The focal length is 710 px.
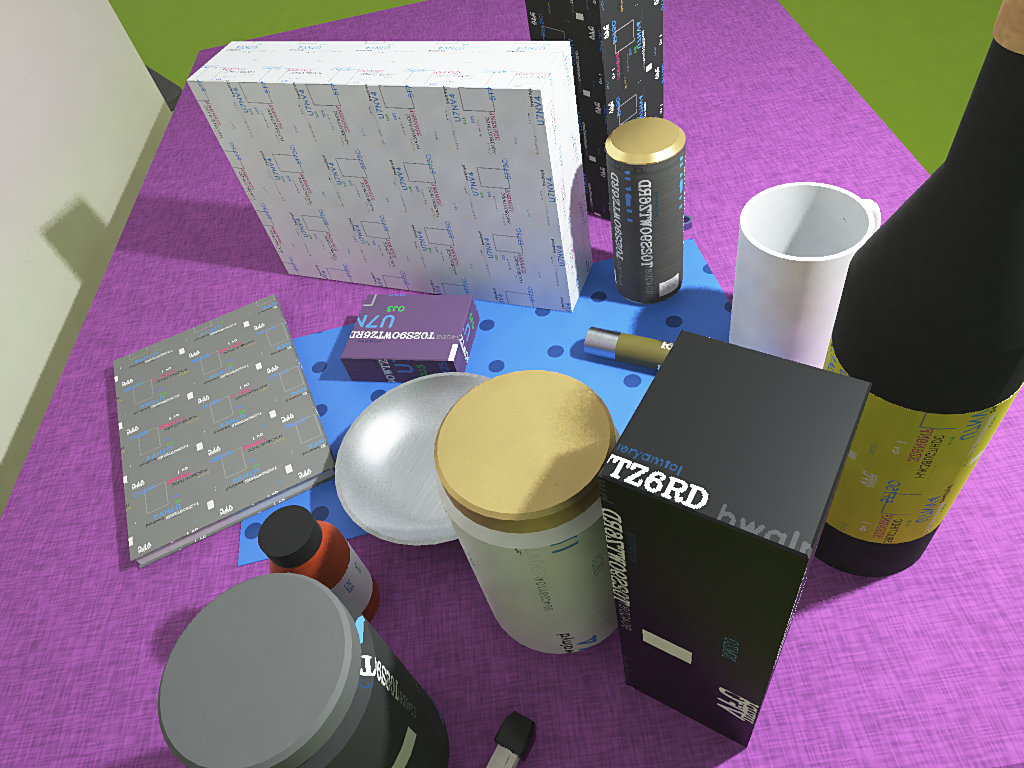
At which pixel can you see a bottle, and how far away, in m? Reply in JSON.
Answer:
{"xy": [317, 556], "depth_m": 0.376}

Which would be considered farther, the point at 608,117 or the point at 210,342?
the point at 210,342

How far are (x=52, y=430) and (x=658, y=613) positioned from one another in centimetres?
53.0

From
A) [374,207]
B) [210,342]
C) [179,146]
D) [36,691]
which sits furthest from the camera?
[179,146]

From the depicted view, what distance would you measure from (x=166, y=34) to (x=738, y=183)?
10.841ft

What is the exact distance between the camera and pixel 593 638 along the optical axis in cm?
38.6

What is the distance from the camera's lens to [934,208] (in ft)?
0.820

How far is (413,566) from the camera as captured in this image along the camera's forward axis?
1.475 ft

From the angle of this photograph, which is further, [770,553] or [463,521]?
[463,521]

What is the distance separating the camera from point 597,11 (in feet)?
1.638

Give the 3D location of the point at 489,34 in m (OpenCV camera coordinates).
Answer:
(-0.029, -0.454, 0.925)

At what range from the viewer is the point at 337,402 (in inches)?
21.64

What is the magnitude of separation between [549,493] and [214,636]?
141 mm

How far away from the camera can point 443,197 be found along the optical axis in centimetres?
52.3

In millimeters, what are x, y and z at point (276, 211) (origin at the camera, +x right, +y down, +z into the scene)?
(-199, -145, 601)

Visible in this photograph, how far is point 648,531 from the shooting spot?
237mm

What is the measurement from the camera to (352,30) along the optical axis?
1.006 meters

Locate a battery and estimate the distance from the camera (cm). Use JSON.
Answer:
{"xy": [626, 347], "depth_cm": 51.2}

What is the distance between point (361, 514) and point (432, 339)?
5.79 inches
